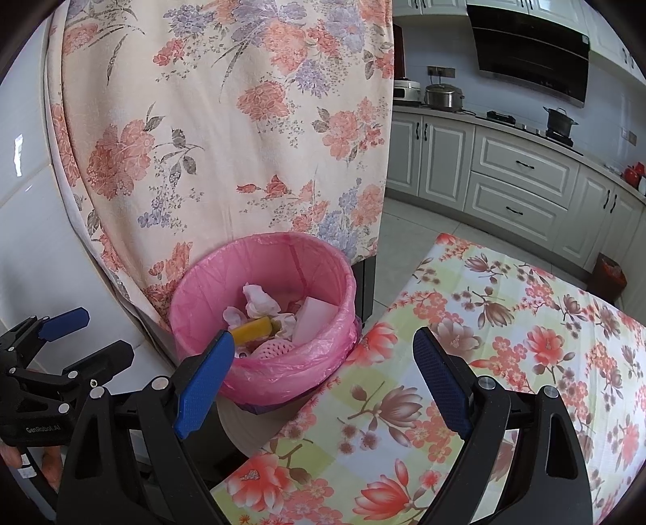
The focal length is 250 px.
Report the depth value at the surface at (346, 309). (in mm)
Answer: 255 mm
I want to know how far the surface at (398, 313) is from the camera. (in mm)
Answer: 337 mm
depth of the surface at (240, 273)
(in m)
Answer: 0.404 m
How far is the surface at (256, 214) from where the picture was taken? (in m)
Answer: 0.425 m
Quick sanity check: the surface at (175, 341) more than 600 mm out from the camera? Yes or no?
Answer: No
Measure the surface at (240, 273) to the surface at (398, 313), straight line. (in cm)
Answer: 26.0 cm
